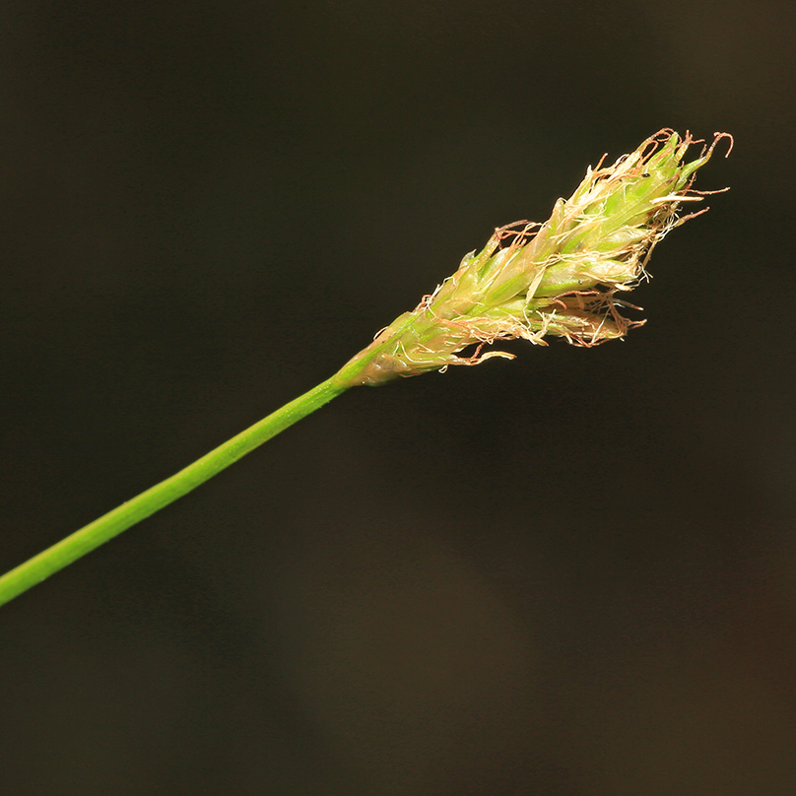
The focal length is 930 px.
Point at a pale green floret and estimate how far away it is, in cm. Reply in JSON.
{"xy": [548, 270], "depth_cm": 3.9}
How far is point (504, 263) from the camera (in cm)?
3.9
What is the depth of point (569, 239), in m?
0.039
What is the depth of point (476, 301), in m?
0.039
